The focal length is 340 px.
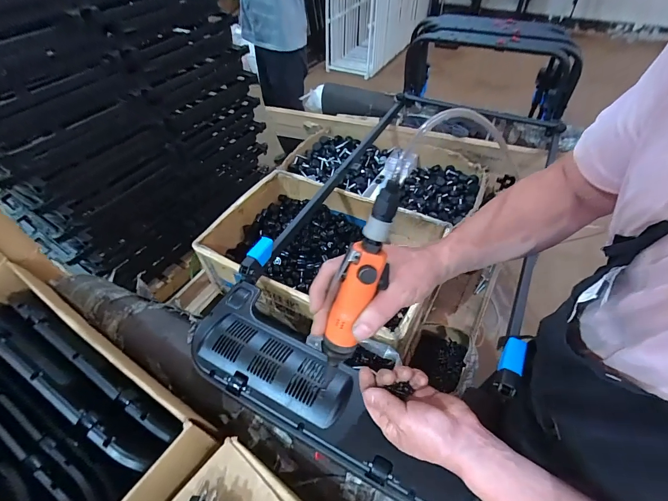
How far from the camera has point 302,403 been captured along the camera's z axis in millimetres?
485

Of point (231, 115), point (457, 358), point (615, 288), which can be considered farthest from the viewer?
point (231, 115)

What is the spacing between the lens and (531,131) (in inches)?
39.93

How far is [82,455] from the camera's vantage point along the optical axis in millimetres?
457

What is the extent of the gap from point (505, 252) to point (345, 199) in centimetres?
56.0

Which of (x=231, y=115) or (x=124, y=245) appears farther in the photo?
(x=231, y=115)

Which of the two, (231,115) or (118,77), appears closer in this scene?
(118,77)

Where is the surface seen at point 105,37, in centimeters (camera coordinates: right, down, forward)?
(-79.6, -74.6, 119.4)

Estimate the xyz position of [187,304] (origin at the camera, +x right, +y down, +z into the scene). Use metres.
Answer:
(-0.413, 0.153, 0.968)

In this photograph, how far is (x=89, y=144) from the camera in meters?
1.348

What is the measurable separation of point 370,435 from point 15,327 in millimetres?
594

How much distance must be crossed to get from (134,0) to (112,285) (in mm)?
1764

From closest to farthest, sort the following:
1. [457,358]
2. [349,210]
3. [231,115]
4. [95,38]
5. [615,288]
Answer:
[615,288]
[457,358]
[349,210]
[95,38]
[231,115]

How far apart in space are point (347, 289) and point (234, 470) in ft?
0.969

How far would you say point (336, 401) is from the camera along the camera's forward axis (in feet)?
1.610

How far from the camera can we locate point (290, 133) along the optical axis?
1392mm

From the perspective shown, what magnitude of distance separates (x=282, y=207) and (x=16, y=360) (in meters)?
0.673

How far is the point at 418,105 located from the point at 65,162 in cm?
136.9

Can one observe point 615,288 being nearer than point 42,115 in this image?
Yes

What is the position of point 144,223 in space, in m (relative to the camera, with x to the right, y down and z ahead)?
(-0.979, -0.140, 1.775)

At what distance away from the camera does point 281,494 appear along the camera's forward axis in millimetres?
421

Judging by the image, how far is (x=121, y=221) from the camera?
1.707m

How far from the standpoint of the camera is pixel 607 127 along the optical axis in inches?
13.39
